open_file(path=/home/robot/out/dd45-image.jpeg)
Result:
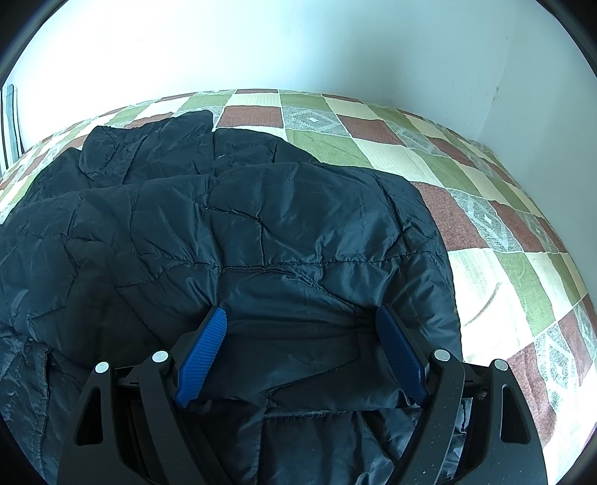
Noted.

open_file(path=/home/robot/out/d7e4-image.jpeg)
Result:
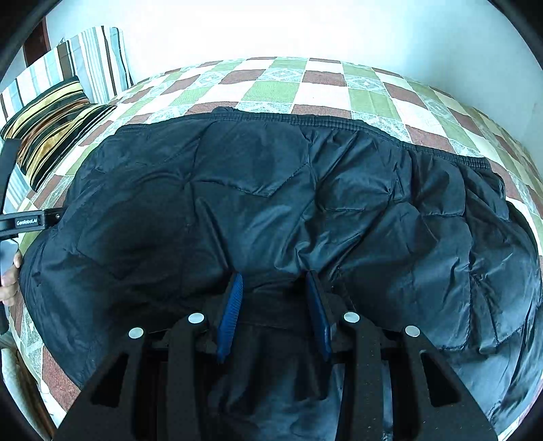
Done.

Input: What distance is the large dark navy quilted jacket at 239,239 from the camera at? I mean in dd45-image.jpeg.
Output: About 5.1 in
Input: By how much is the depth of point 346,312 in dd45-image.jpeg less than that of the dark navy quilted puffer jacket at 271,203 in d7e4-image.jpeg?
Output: 1.1 in
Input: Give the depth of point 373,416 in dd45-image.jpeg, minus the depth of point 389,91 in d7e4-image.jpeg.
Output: -10.1 in
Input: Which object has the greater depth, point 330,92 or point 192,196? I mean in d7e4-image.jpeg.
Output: Point 330,92
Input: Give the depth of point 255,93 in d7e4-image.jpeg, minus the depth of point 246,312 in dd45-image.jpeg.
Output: 8.8 in
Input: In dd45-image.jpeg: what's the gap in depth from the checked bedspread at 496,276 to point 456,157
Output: About 7.5 in
